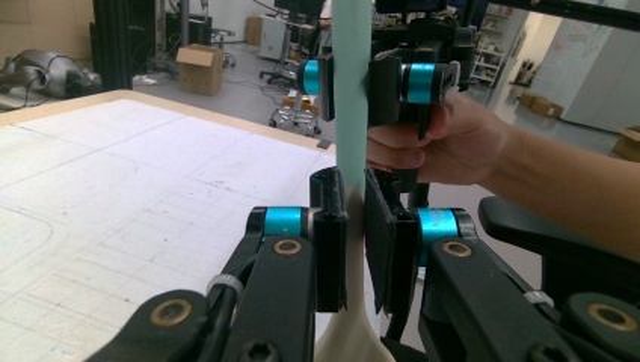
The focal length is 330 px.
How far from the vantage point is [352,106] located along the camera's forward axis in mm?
92

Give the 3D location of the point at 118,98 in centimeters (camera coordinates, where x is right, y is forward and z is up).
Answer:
(-37.5, 60.4, 15.3)

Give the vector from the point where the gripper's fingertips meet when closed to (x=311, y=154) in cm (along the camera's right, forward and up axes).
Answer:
(-2.3, 41.5, 5.0)

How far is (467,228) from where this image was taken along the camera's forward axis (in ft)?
0.26

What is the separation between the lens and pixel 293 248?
70 millimetres

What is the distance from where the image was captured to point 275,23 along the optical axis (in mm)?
4249

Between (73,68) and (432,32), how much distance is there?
8.486 ft

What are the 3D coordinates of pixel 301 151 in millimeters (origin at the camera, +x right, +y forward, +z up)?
(-31, 532, 48)

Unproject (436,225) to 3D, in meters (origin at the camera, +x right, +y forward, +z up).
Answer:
(0.028, 0.079, -0.011)

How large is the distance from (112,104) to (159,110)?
74 millimetres

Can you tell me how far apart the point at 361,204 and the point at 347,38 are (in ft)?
0.15

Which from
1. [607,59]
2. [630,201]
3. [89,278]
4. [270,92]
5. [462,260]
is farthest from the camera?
[607,59]

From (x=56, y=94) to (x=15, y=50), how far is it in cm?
68.4

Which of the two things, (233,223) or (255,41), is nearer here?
(233,223)

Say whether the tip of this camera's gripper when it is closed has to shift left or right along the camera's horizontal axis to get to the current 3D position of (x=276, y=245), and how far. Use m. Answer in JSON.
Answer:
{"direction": "left", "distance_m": 0.019}

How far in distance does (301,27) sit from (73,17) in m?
2.13

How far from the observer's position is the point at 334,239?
0.08 metres

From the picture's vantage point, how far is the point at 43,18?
7.925ft

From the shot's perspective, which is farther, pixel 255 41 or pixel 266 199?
pixel 255 41

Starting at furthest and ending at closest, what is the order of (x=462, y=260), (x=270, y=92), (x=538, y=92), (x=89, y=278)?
(x=538, y=92) > (x=270, y=92) > (x=89, y=278) > (x=462, y=260)

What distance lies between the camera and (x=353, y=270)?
3.86 inches

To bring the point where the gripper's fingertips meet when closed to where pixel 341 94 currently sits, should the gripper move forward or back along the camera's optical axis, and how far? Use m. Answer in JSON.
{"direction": "back", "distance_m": 0.021}

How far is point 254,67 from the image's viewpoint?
438.5cm

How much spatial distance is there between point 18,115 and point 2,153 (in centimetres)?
12.6

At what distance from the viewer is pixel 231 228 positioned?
32.6cm

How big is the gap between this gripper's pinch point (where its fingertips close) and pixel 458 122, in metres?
0.14

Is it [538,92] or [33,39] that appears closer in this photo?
[33,39]
